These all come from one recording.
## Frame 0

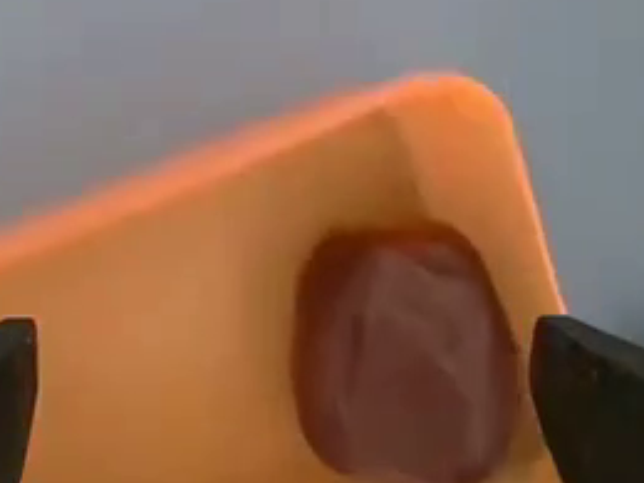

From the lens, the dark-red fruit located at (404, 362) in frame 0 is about 24.2 centimeters away.
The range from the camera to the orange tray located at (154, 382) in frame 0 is 28.1 centimeters.
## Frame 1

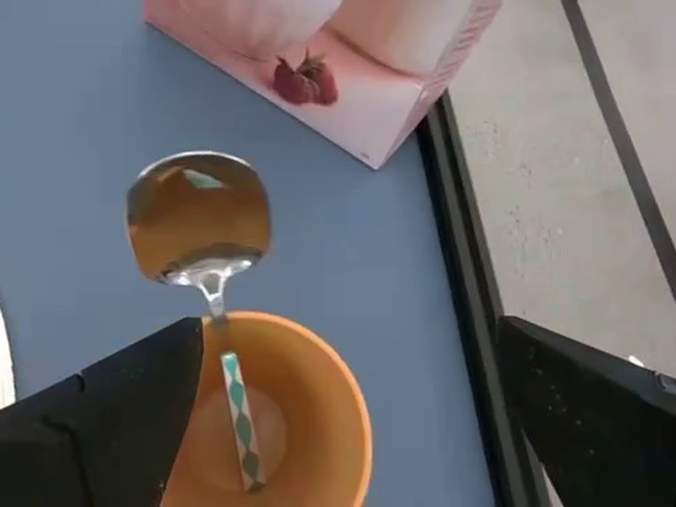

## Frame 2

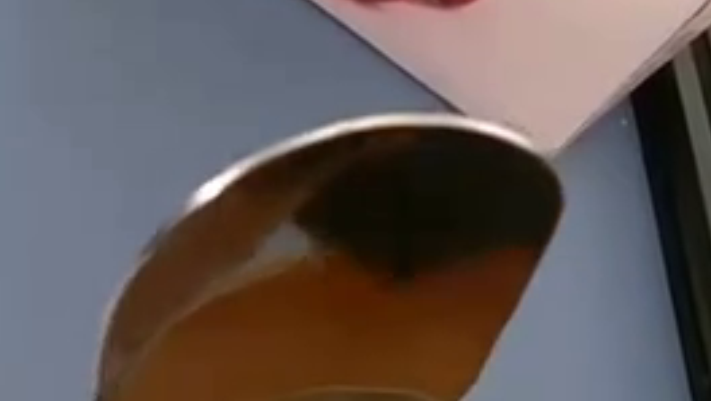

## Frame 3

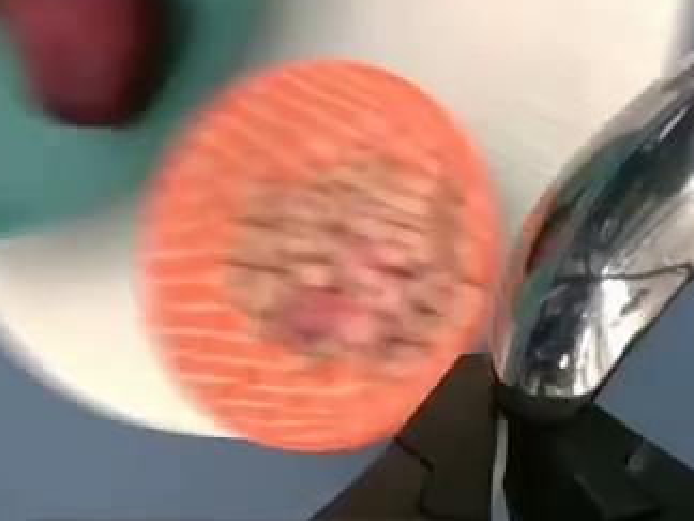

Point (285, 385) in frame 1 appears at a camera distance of 16.8 centimeters.
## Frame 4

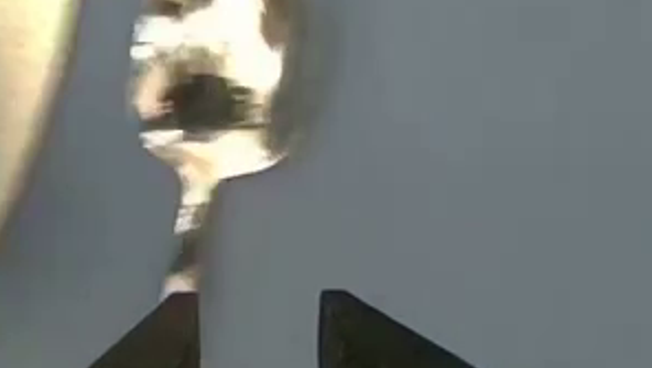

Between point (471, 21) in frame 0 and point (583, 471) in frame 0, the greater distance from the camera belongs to point (471, 21) in frame 0.
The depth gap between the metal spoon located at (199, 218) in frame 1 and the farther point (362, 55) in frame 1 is 11.6 centimeters.
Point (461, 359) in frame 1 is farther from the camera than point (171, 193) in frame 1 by 16.0 centimeters.
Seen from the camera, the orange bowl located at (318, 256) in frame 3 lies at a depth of 21.1 centimeters.
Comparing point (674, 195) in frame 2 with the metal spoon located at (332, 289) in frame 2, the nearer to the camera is the metal spoon located at (332, 289) in frame 2.
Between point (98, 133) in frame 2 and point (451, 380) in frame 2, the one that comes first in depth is point (451, 380) in frame 2.
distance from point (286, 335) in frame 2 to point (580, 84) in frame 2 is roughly 16.7 centimeters
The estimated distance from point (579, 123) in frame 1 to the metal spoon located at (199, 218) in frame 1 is 171.2 centimeters.
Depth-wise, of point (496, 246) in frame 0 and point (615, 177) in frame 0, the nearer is point (496, 246) in frame 0.
